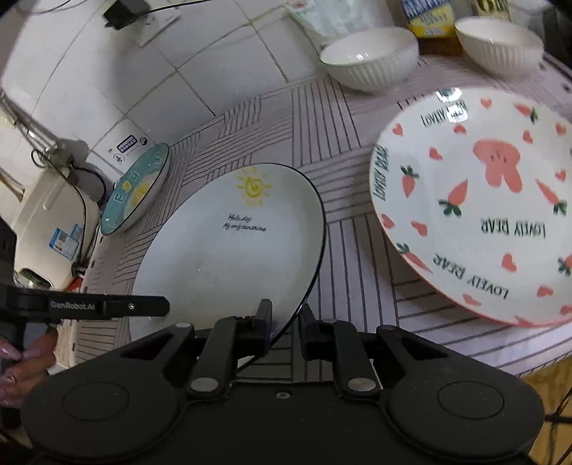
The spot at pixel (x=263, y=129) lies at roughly 30 cm from the camera.
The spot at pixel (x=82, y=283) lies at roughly 40 cm from the camera.
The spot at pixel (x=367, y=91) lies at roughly 23 cm from the camera.
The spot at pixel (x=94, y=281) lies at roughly 36 cm from the camera.
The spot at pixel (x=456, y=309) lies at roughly 12 cm from the camera.
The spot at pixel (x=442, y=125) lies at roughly 16 cm from the camera.
